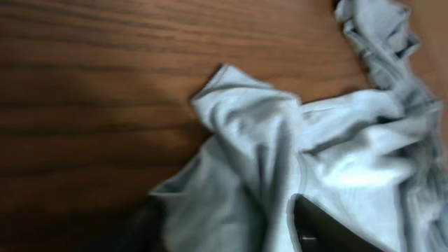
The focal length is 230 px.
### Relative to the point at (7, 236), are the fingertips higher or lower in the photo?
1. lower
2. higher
2

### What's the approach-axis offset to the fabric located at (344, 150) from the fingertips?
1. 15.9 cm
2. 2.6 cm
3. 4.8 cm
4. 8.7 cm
4

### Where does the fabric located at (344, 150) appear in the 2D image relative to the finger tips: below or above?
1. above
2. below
1

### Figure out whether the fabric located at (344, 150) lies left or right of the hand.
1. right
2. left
1

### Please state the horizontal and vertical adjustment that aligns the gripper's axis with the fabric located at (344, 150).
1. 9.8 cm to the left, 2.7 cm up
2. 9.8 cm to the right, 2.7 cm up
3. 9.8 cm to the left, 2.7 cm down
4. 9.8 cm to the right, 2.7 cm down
4

